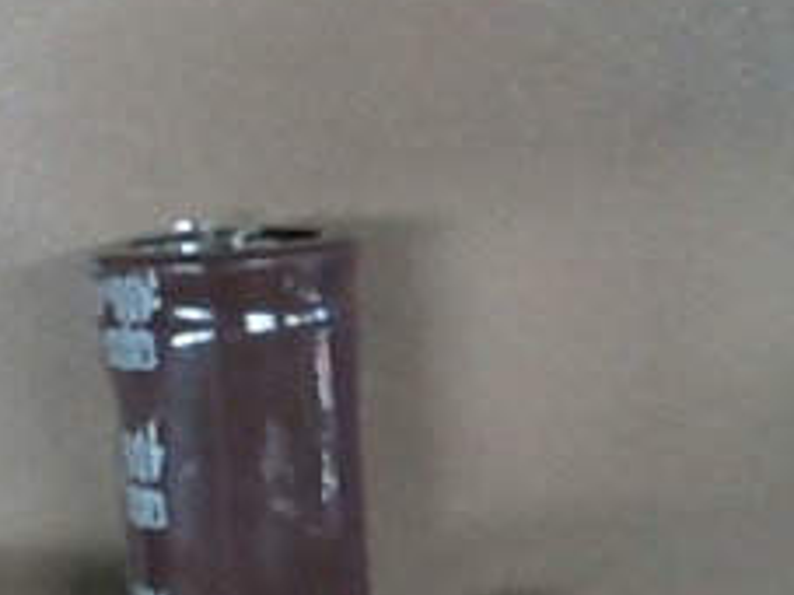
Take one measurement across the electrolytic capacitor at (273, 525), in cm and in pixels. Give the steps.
Real size ≈ 2.5 cm
Edges: (128, 534), (365, 520)
Size in pixels = √((365 − 128)² + (534 − 520)²) = 237 px
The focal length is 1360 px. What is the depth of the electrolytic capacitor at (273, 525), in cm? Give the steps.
Depth = focal length × real size / size in pixels = 1360 × 2.5 / 237 = 14.3 cm
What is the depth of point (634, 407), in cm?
16.6
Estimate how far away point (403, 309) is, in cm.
16.5
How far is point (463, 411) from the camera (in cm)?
16.6
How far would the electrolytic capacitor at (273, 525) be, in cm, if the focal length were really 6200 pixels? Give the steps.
Depth = focal length × real size / size in pixels = 6200 × 2.5 / 237 = 65.4 cm
